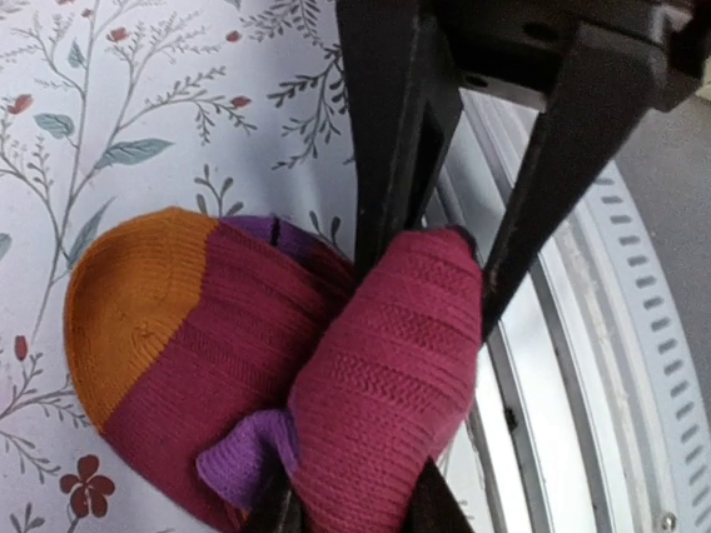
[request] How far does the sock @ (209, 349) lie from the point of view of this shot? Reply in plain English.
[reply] Its depth is about 10.2 cm.
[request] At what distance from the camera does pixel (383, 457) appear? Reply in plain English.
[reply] The camera is 7.1 cm from pixel (383, 457).
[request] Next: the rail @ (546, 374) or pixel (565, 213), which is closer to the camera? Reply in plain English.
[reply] Pixel (565, 213) is the nearer one.
